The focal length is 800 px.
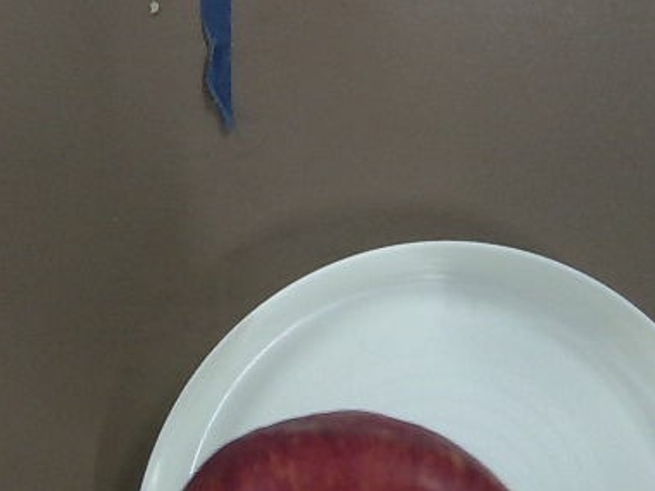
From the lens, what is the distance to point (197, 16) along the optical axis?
25.2 centimetres

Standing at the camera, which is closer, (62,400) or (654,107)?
(62,400)

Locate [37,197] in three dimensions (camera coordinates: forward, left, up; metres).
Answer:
(0.244, 0.090, 0.015)

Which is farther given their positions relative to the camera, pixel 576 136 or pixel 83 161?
pixel 576 136

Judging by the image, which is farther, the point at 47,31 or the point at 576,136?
the point at 576,136

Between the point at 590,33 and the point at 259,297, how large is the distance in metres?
0.141

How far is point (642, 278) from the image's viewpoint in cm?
26.8

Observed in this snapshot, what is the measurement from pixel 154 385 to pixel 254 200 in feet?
0.213

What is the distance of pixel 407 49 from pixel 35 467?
175 millimetres

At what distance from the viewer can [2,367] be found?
9.50 inches

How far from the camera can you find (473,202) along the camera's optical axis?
0.262 m

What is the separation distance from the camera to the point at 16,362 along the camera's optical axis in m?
0.242

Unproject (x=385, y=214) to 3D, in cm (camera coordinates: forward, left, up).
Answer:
(25.8, -1.9, 1.0)

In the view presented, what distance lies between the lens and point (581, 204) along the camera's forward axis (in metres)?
0.267

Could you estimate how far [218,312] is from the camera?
9.87 inches

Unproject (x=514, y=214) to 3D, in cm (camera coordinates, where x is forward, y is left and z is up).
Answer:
(26.4, -6.1, 1.0)

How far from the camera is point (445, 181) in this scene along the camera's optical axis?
0.261 m

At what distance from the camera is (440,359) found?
9.97 inches

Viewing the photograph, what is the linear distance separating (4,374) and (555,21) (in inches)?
8.27

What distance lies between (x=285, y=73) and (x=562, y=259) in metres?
0.108

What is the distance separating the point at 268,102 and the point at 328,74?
22 mm
